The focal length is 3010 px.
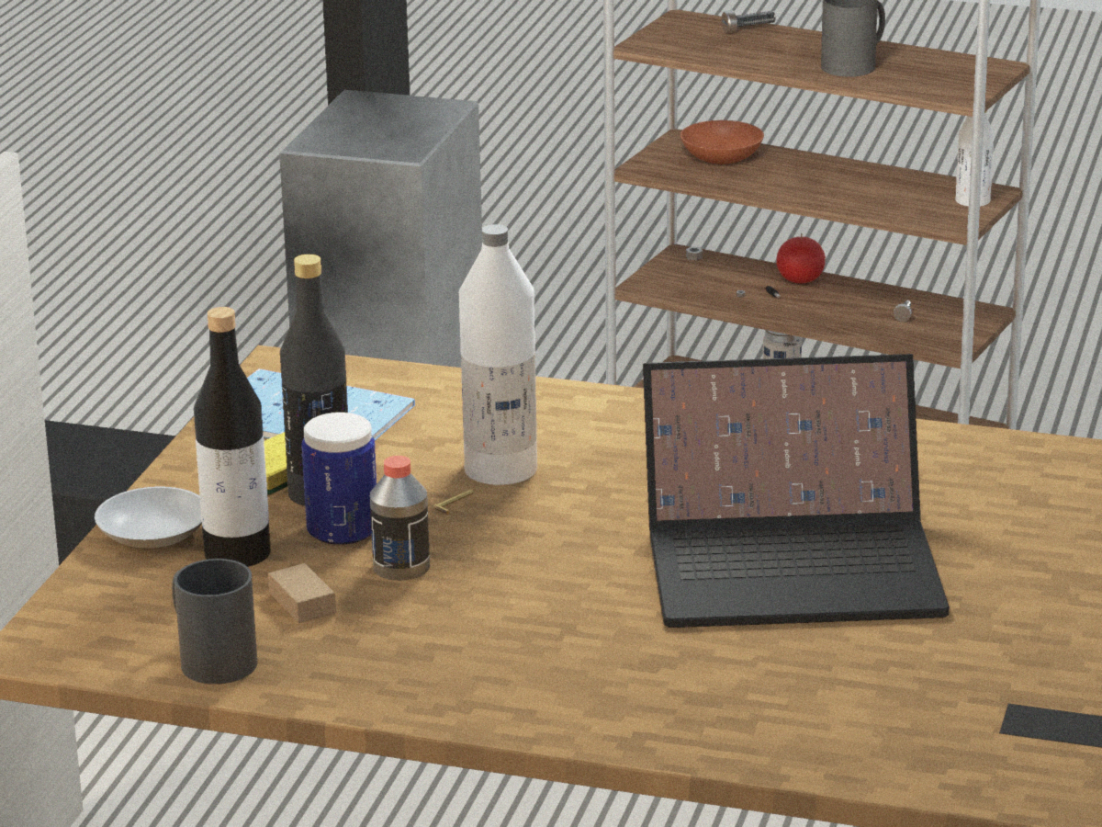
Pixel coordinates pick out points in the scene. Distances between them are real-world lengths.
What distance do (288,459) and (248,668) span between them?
403 mm

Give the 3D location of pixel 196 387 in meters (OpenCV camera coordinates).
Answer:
(-0.670, -0.050, 5.695)

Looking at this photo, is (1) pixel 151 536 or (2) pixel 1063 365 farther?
(2) pixel 1063 365

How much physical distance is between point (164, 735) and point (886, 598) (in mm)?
1622

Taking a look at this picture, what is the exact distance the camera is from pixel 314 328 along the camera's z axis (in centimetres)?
346.5

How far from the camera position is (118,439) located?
4950 millimetres

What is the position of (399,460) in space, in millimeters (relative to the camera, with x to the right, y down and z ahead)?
(-169, 53, 3358)

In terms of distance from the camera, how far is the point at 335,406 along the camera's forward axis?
350.1cm

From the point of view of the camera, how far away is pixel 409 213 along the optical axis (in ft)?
17.165

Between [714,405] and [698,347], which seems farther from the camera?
[698,347]

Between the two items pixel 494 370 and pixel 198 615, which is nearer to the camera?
pixel 198 615

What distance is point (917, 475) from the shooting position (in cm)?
347.6

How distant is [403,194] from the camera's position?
5219 mm

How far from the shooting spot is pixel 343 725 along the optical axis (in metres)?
3.112

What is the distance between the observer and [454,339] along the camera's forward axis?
548.4 centimetres

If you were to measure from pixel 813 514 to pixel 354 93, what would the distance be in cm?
225.9

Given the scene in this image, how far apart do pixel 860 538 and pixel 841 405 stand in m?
0.159

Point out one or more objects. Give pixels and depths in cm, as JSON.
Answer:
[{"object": "bottle", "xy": [498, 366], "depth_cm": 352.4}, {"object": "hex key", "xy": [451, 501], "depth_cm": 355.0}]
